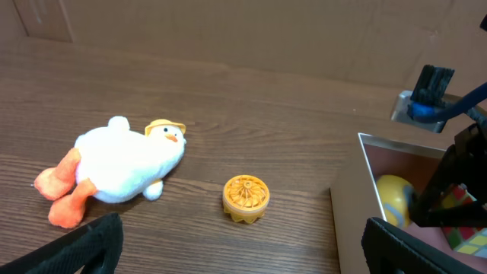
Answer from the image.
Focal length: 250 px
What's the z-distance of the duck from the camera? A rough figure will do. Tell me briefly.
Close to 24 cm.
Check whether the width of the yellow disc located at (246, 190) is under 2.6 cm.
no
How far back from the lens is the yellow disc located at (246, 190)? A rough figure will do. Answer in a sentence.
I'd say 28 cm.
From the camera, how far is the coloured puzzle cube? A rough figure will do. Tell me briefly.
About 26 cm from the camera.
